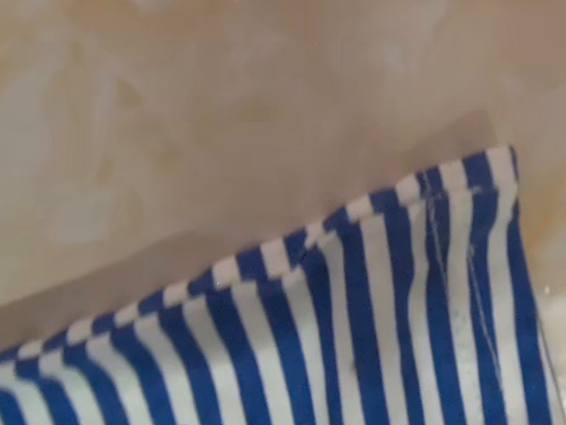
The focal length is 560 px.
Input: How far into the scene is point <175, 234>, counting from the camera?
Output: From where the picture was taken, point <175, 234> is about 4.6 inches away.
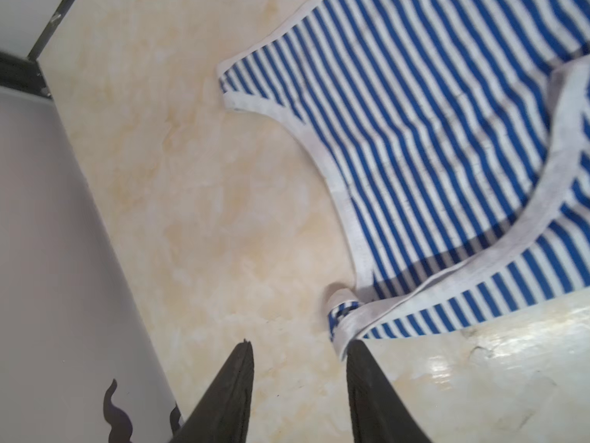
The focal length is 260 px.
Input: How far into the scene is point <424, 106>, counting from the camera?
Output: From where the picture was taken, point <424, 106> is about 6.8 inches away.
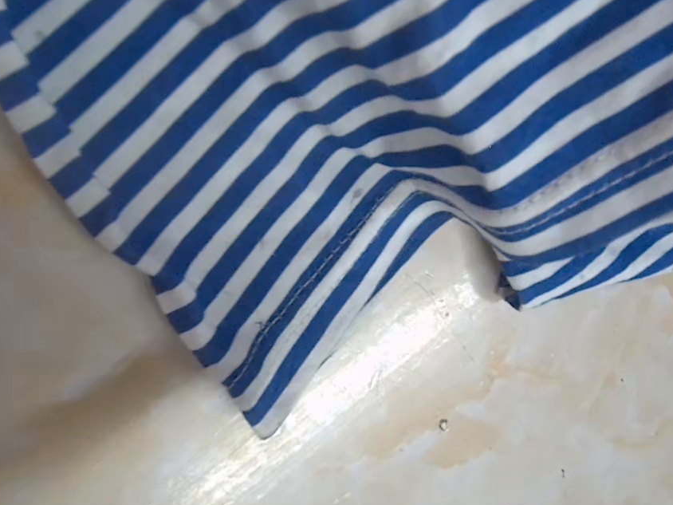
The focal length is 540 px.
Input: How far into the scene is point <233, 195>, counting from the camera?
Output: From where the picture was taken, point <233, 195> is about 4.8 inches away.
